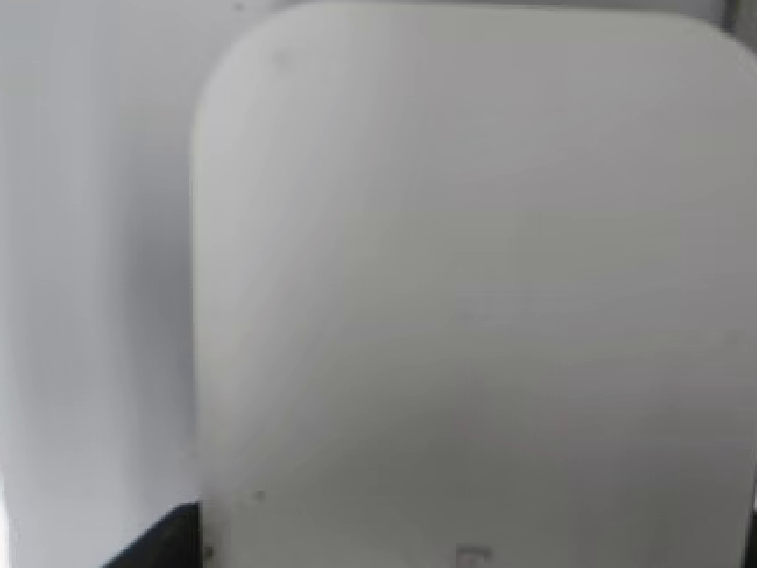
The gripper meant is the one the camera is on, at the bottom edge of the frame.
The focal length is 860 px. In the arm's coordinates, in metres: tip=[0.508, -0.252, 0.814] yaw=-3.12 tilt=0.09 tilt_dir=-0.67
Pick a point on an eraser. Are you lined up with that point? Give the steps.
Eraser: at (482, 426)
Going straight down, the gripper lands at: (451, 555)
Error right in the picture ≈ 0.005 m
Error up in the picture ≈ 0.028 m
Picture right, in the arm's axes = (cos(yaw), sin(yaw)) = (cos(-3.12), sin(-3.12)) = (-1.000, -0.022)
Picture up, in the arm's axes = (-sin(yaw), cos(yaw)) = (0.022, -1.000)
Move = error right × picture right + error up × picture up = 0.005 × (-1.000, -0.022) + 0.028 × (0.022, -1.000) = (-0.004, -0.028) m
Target = tip + move = (0.508, -0.252) + (-0.004, -0.028) = (0.504, -0.280) m
Length of the move = √((-0.004)² + (-0.028)²) = 0.028 m
Lined up (within 0.02 m)? 0.028 ≥ 0.02, so no
